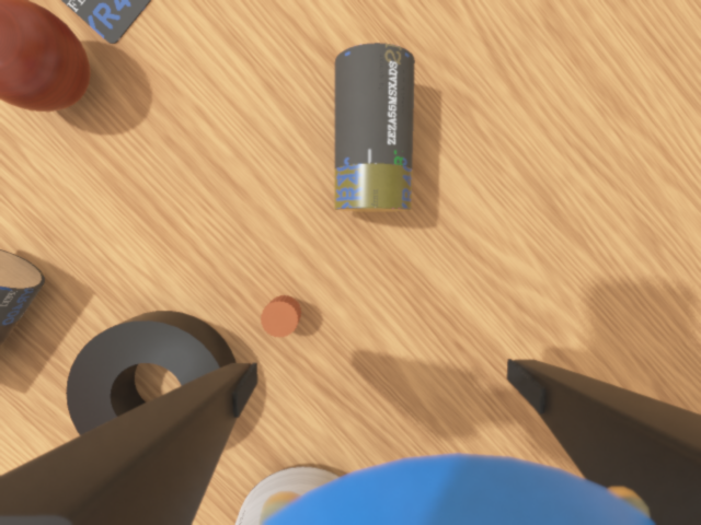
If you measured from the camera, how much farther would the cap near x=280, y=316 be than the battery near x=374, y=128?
0.025m.
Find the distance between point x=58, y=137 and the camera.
0.165m.
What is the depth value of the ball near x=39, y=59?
0.131m.
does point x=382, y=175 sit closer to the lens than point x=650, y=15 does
Yes.
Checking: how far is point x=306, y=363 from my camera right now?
0.179m.
